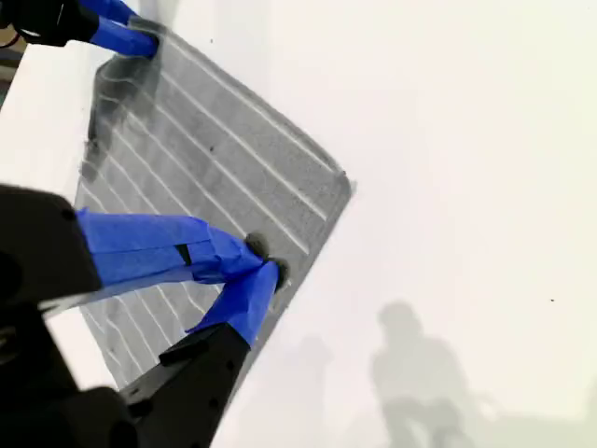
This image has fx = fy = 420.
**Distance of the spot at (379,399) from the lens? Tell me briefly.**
Looks like 22.7 cm.

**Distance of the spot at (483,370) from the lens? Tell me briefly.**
Looks like 19.3 cm.

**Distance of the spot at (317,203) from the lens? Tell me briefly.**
Looks like 26.2 cm.

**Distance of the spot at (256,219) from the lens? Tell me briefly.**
Looks like 29.4 cm.

